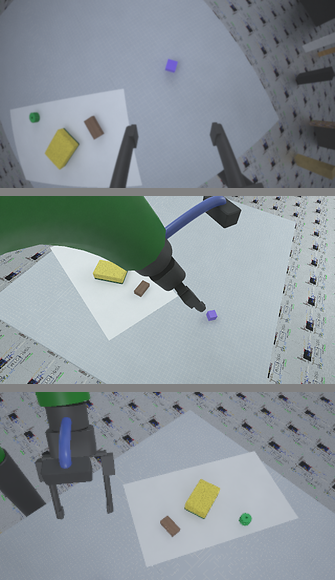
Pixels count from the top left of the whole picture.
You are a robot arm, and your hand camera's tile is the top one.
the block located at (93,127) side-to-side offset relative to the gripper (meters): 0.18 left
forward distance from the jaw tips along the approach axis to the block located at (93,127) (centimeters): 13
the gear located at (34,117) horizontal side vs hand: left
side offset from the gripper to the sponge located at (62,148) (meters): 0.27 left
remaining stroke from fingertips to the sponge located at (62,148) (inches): 3
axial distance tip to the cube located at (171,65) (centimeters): 21
